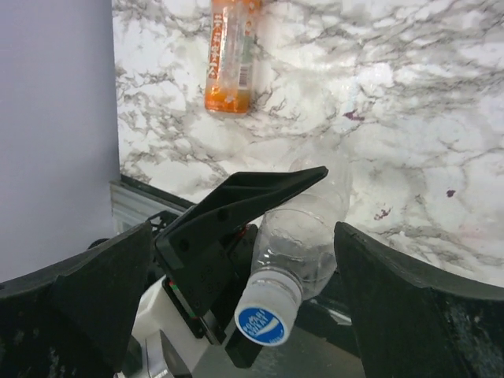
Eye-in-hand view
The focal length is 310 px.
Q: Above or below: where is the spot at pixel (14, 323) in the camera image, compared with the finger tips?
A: below
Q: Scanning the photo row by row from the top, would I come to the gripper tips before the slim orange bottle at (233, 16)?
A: no
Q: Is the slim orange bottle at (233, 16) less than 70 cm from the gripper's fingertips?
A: yes
